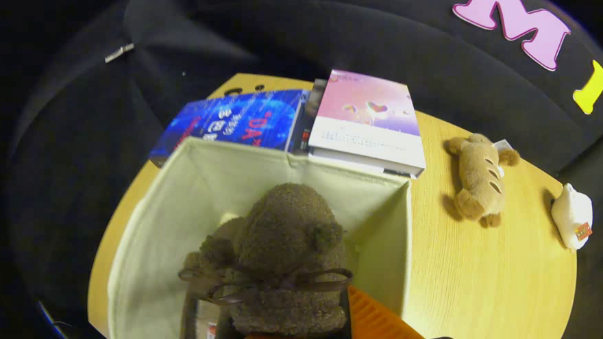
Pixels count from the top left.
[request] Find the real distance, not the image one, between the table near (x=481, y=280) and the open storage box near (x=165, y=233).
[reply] About 443mm.
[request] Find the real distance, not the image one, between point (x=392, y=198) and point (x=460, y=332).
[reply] About 291mm.
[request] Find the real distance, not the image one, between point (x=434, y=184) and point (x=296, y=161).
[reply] About 302mm.
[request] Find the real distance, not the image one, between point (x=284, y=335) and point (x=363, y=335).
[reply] About 35mm.
